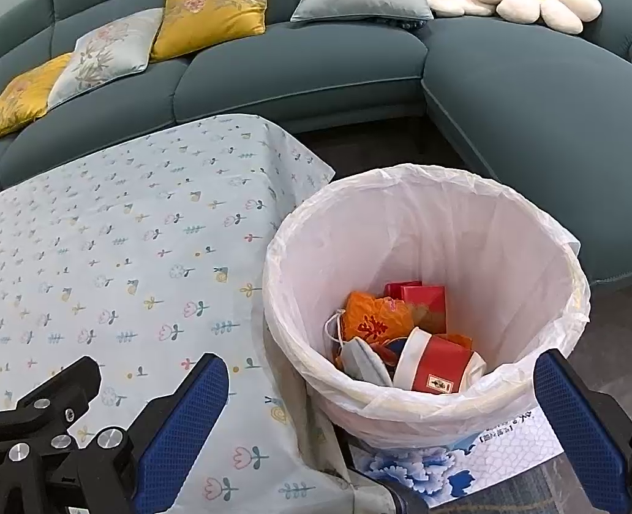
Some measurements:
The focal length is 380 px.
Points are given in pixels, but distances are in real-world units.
The spot at pixel 106,352 and the spot at pixel 593,81 sit about 37.7 inches from each other.
From the lens, the spot at pixel 439,43 is about 34.7 inches away.
The Euclidean distance from the spot at pixel 312,207 to the spot at pixel 444,356 measures 7.6 inches.
The image puts the spot at pixel 572,97 at a depth of 22.2 inches.
From the look of it, the spot at pixel 106,352 is 11.5 inches from the camera.
